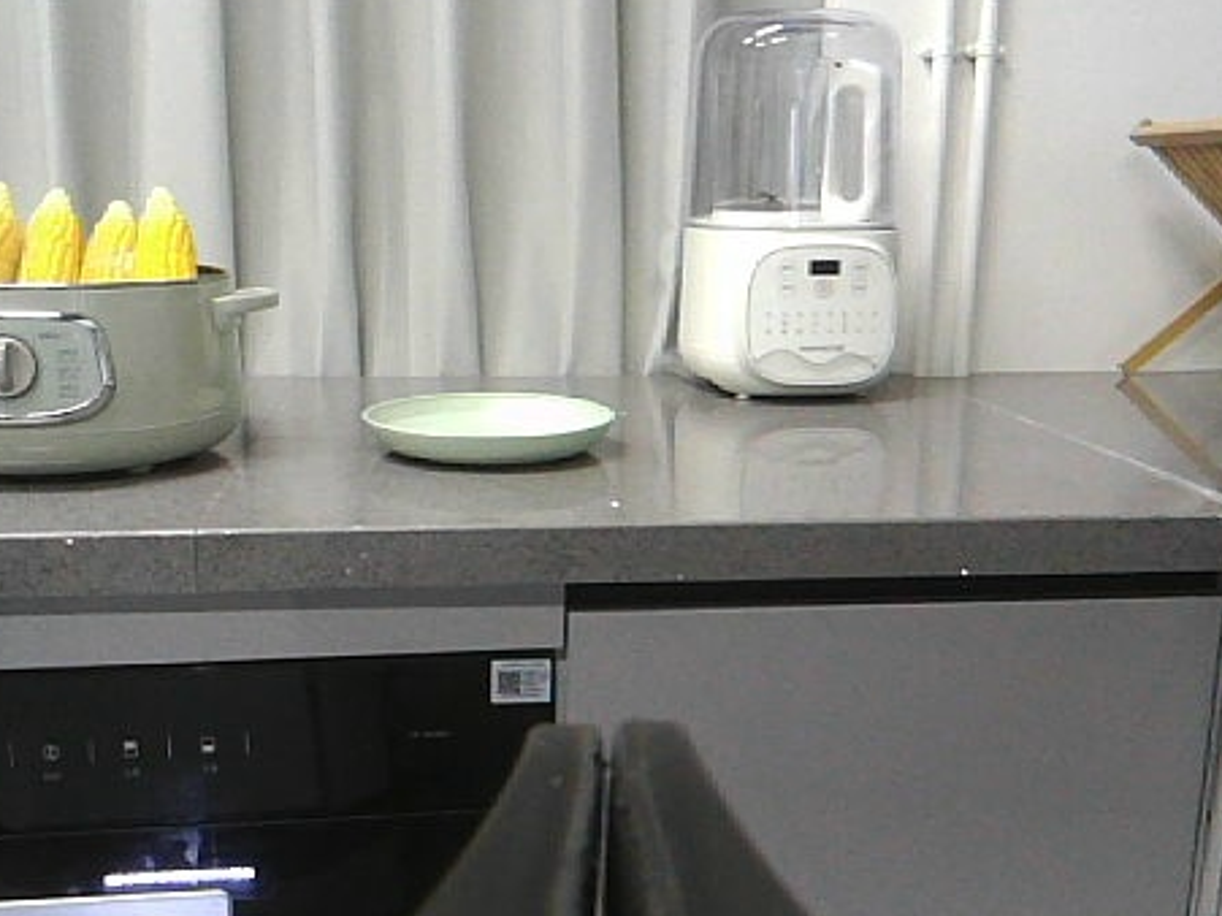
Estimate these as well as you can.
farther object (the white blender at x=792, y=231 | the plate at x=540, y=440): The white blender.
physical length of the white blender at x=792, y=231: 36.8 centimetres.
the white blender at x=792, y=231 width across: 21.5 centimetres.
